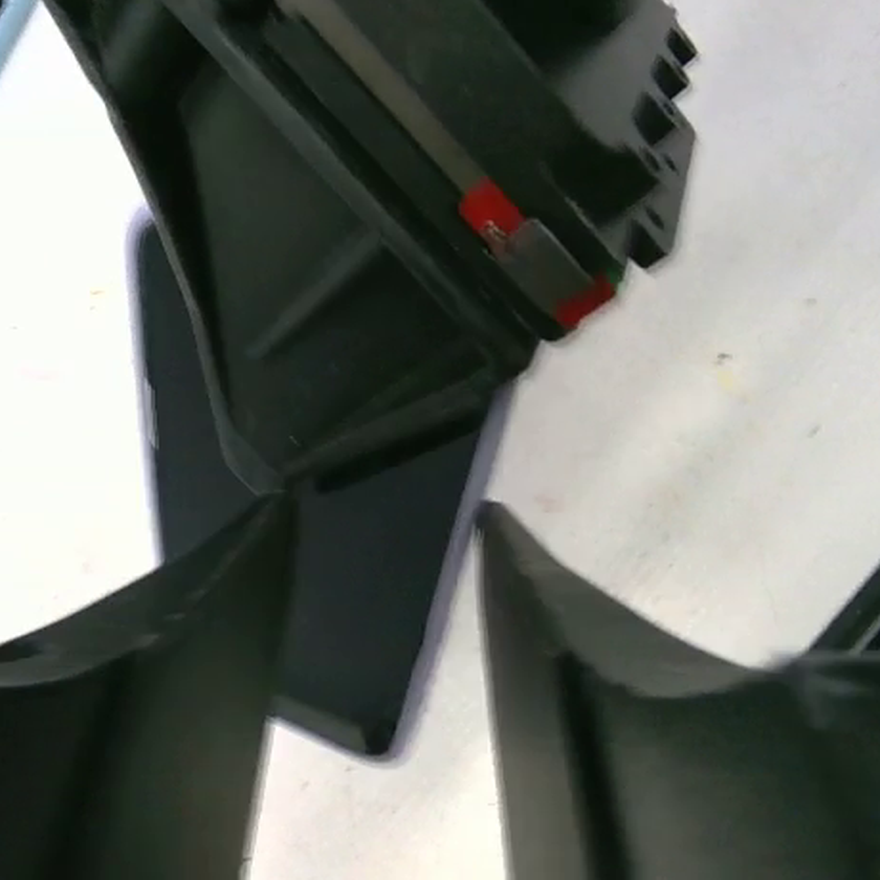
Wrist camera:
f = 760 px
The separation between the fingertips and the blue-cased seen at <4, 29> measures 367 mm.
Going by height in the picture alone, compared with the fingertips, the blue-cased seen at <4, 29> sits higher.
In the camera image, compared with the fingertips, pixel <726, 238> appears higher.
